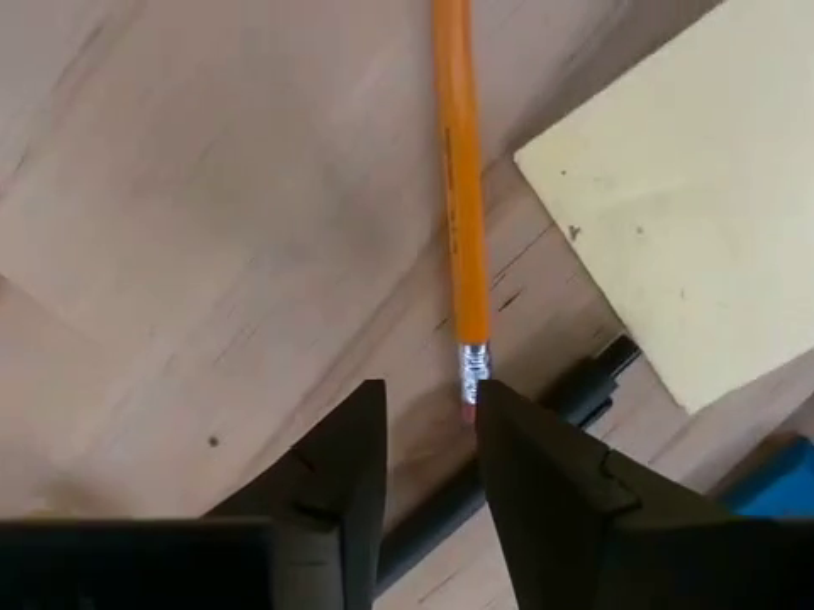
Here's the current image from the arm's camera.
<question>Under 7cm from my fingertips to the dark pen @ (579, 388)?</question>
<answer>yes</answer>
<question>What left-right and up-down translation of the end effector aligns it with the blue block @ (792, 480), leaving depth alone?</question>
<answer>right: 9.0cm, then down: 3.2cm</answer>
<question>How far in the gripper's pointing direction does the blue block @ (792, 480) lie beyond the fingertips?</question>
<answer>1.5cm</answer>
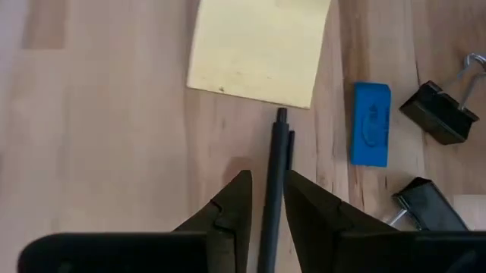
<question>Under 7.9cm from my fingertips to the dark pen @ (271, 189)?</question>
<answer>yes</answer>
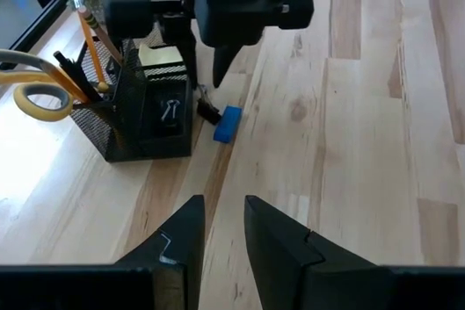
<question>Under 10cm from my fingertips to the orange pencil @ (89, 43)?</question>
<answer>no</answer>
